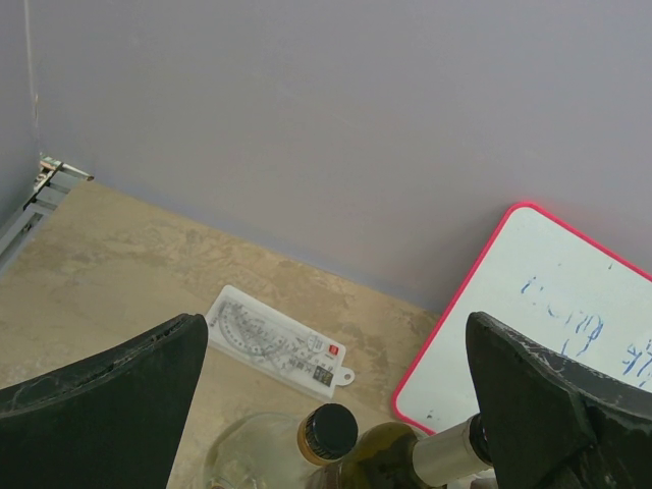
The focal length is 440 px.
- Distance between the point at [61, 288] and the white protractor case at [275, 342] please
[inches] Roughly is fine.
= 9
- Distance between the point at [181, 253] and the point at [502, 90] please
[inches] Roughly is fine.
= 16
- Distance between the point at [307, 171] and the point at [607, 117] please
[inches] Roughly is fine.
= 13
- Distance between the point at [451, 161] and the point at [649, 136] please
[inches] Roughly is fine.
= 8
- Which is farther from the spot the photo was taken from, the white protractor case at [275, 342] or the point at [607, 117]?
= white protractor case at [275, 342]
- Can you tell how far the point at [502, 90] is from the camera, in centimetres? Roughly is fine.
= 41
